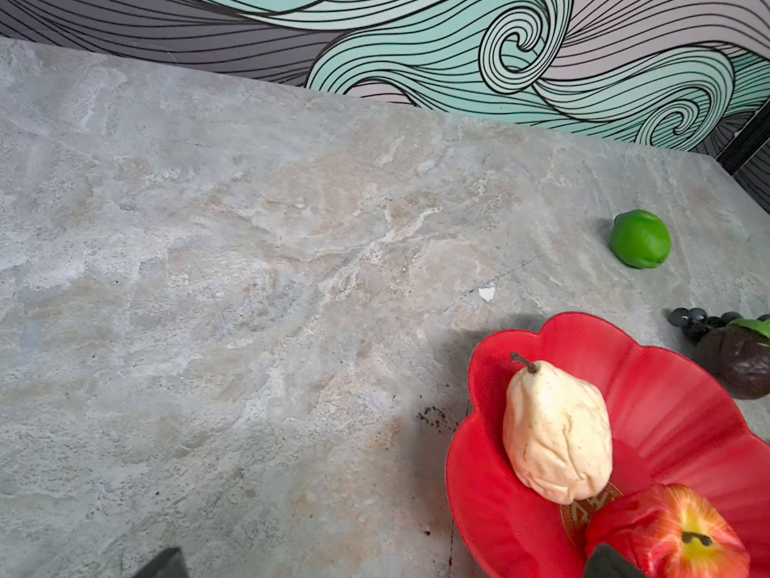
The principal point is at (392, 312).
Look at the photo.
> What move, in inches along the camera axes (x right, y forward, z up), would bring the gripper's fingertips exactly to the pear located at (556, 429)?
[3.8, 5.5, -0.2]
